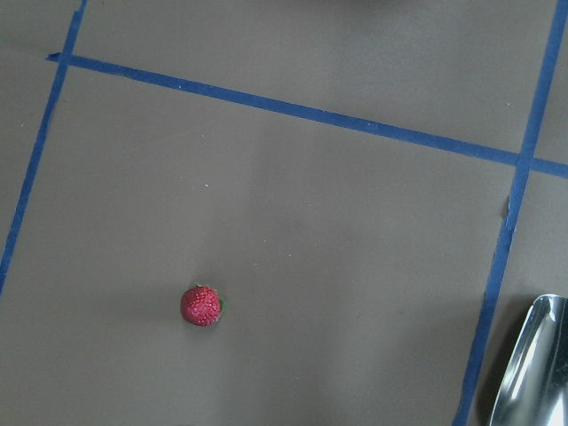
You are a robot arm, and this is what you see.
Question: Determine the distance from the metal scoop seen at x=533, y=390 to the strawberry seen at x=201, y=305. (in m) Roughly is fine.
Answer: Approximately 0.25 metres.

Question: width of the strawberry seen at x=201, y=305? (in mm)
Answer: Approximately 32 millimetres.

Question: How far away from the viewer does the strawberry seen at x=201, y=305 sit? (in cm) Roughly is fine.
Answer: Approximately 31 centimetres.

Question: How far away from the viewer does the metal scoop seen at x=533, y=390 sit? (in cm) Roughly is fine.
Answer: Approximately 29 centimetres.

